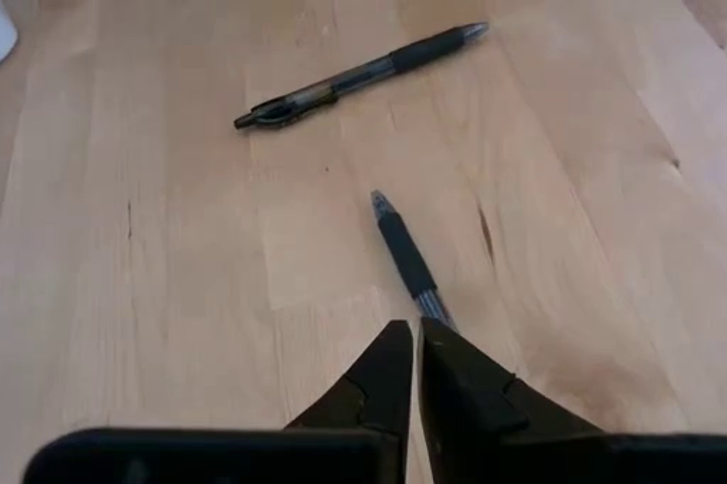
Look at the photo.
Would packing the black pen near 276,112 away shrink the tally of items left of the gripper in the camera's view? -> yes
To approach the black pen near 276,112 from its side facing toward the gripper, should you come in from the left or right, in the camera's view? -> right
